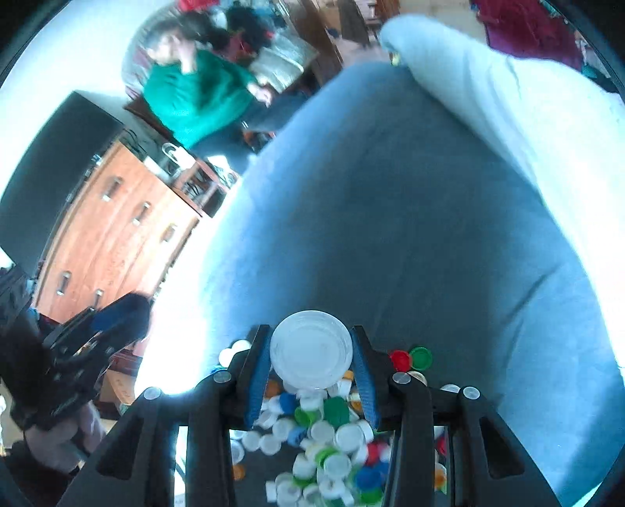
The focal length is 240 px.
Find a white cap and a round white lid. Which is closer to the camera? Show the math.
White cap: pixel (270, 444), depth ≈ 27.1 cm
Round white lid: pixel (311, 344), depth ≈ 10.4 cm
Comparison: 10.4 < 27.1
Closer to the camera: round white lid
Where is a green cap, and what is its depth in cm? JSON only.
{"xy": [422, 356], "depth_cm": 27.5}
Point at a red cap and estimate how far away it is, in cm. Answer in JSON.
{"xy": [402, 361], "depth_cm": 27.8}
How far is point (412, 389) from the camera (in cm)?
7.0
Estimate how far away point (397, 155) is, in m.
0.439
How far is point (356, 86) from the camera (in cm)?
63.8
